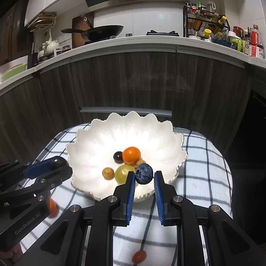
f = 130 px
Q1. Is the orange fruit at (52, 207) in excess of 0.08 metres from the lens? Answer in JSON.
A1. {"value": true}

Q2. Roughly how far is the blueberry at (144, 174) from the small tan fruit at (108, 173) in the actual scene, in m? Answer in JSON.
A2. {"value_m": 0.170}

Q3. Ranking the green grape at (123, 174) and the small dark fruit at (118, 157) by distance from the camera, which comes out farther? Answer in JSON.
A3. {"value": "small dark fruit"}

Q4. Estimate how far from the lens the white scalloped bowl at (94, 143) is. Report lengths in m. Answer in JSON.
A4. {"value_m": 0.352}

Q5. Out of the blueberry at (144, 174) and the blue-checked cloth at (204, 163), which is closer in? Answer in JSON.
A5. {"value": "blueberry"}

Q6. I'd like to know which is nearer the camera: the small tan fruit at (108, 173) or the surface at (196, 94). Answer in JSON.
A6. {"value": "small tan fruit at (108, 173)"}

